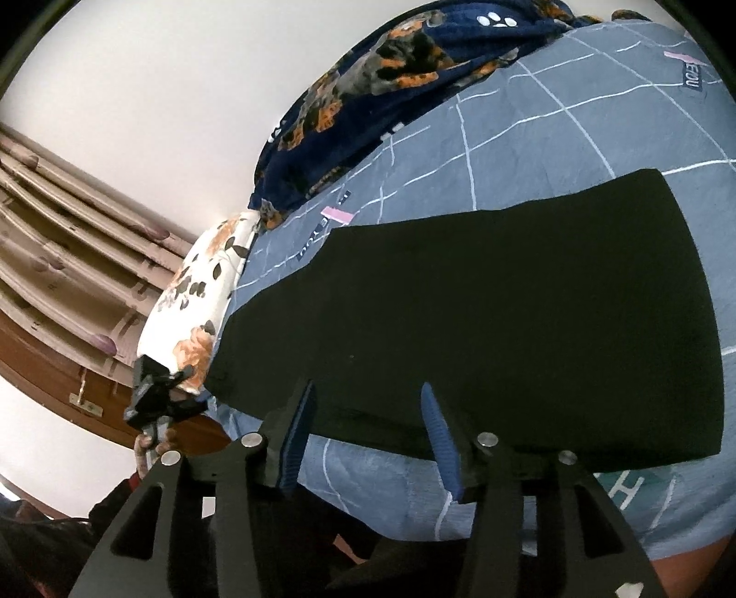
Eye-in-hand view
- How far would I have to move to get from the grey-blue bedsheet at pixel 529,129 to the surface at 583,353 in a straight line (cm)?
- About 21.9 cm apart.
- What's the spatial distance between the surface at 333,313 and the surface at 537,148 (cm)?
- About 25.0 cm, straight-line.
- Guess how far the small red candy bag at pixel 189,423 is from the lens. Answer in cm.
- I don't see any small red candy bag in this image.
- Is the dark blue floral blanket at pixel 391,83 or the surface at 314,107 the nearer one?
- Closer: the dark blue floral blanket at pixel 391,83
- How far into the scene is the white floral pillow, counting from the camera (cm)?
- 72.3 cm.
